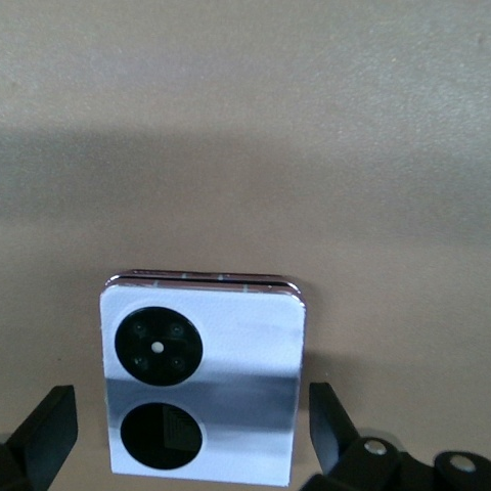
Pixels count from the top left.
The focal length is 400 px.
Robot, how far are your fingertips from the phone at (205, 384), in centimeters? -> 1.7 cm
